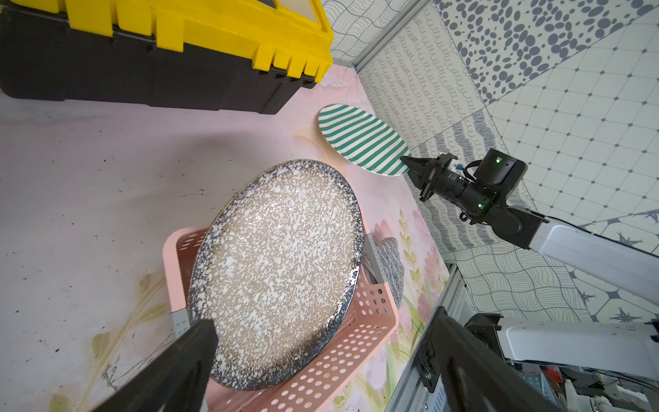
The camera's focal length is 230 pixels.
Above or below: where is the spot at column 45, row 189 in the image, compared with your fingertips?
Above.
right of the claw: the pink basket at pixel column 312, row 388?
Nope.
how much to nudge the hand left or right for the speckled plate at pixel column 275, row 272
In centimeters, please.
6.1 cm left.
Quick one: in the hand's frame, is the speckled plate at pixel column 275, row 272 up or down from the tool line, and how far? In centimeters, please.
11.5 cm down.
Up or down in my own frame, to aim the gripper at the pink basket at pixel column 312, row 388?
Down.
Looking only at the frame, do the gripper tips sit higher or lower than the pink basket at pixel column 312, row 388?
Higher.
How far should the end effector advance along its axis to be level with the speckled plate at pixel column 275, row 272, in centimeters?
15.6 cm.
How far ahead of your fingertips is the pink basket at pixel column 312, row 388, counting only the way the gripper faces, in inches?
3.5 in.
